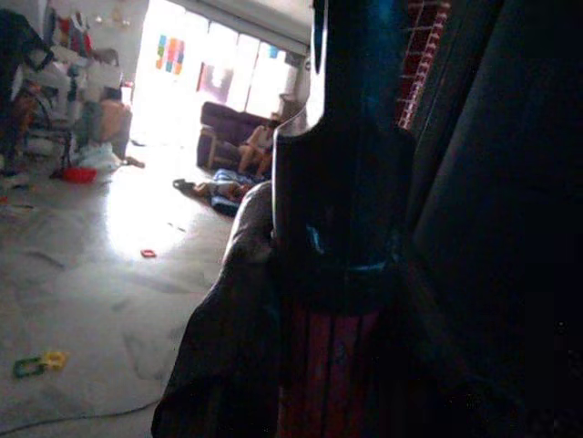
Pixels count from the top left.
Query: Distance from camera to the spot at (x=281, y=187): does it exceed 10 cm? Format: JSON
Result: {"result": false}
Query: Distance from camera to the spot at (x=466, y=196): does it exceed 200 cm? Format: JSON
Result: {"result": false}
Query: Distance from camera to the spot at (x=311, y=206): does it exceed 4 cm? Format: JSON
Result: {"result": true}
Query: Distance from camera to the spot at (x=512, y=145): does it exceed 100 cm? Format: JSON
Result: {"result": false}
